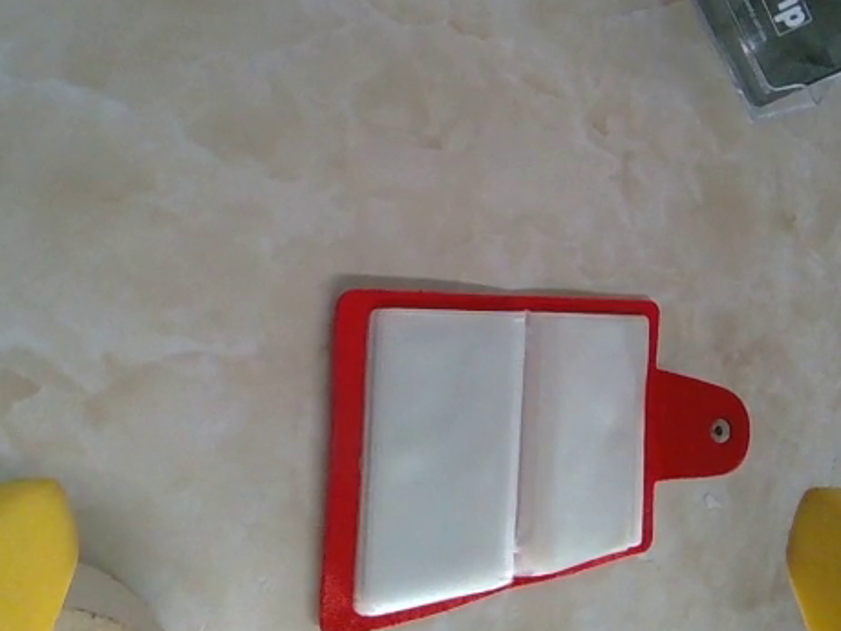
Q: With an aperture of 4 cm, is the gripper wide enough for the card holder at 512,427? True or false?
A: False.
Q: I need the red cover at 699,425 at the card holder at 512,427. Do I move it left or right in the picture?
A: Left.
